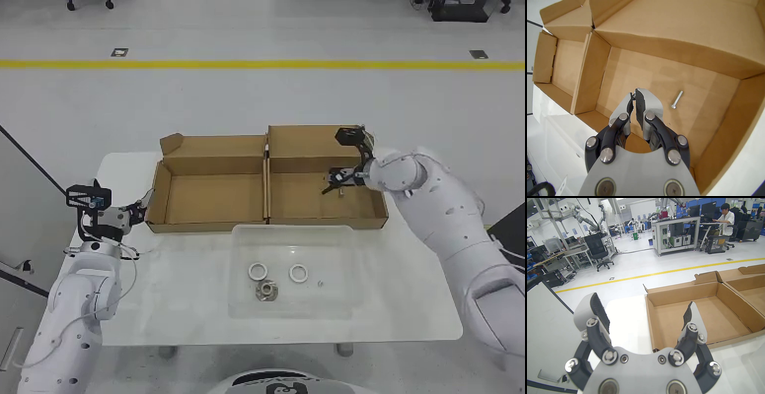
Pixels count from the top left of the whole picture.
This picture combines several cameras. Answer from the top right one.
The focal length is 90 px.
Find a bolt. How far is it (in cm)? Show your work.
Pixel: (676, 99)
Edges: (672, 108), (681, 90)
Span in the image = √((681 − 672)² + (108 − 90)²) = 20 px
Real span ≈ 4.0 cm
Distance from the camera = focal length × real span / span in the image = 90 × 4.0 / 20 = 18.0 cm
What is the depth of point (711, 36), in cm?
11.8
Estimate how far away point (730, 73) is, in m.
0.142
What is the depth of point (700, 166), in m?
0.160
